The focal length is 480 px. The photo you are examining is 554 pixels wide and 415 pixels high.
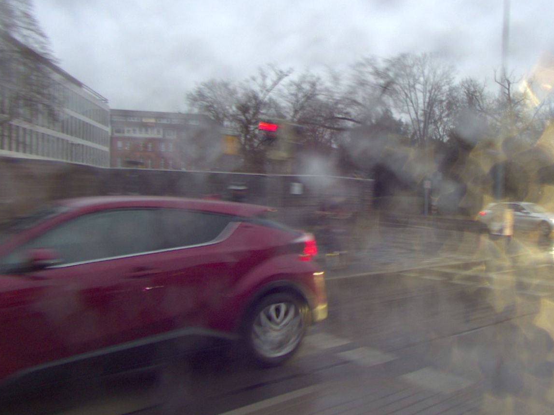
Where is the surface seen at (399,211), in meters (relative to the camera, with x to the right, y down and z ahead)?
(11.28, 0.37, 42.83)

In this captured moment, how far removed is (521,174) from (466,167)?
504 centimetres

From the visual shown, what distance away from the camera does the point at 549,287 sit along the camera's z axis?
7.77 meters

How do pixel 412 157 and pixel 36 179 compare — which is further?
pixel 412 157

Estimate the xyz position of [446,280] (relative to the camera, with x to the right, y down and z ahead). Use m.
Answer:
(3.12, 1.29, 8.49)

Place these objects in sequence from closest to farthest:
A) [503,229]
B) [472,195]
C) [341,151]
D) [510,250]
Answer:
1. [510,250]
2. [503,229]
3. [341,151]
4. [472,195]

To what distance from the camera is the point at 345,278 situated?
433 inches

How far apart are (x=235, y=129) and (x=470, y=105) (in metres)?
26.2

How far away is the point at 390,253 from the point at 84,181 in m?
8.81

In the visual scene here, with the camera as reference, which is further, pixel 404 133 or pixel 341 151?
pixel 404 133

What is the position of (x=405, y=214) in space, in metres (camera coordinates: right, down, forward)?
(11.22, 0.59, 40.50)

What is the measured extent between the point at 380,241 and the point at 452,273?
640 cm

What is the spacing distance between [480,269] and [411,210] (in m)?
31.2

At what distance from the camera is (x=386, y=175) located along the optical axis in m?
51.5

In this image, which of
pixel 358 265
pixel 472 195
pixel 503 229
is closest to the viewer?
pixel 358 265

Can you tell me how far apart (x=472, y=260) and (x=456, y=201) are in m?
29.0

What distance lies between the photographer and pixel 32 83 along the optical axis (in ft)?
134

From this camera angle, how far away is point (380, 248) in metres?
13.7

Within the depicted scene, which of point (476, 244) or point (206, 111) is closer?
point (476, 244)

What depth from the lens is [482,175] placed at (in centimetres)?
3760

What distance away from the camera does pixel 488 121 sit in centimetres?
4319

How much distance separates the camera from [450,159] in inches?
1771

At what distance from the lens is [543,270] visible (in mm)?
9242
